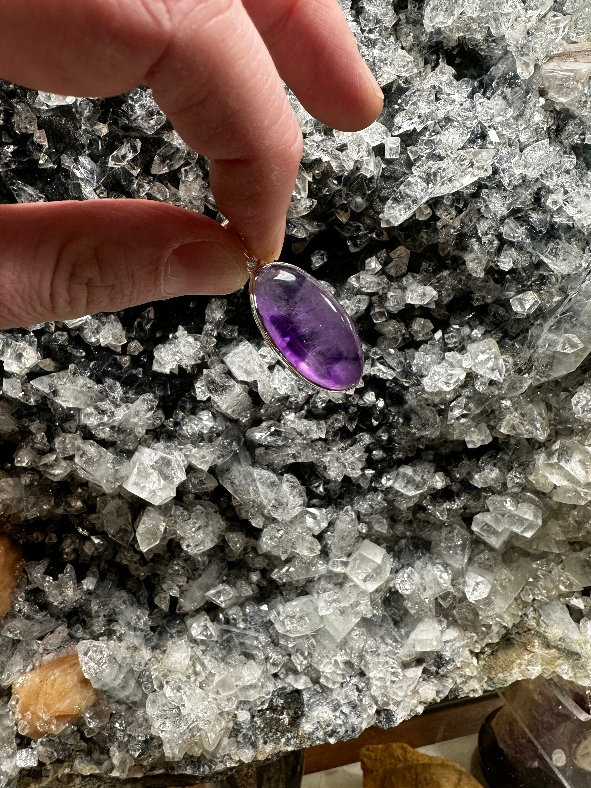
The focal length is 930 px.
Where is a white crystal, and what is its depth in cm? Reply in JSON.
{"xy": [154, 476], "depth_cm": 18.8}
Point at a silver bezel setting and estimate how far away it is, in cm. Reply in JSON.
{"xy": [269, 339], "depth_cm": 16.3}
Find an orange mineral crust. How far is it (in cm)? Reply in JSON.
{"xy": [52, 697], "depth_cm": 19.5}
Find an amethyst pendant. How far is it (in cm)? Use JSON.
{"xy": [306, 325], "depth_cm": 16.0}
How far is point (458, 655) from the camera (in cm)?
21.5
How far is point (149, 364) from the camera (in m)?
0.195
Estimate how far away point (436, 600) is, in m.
0.218
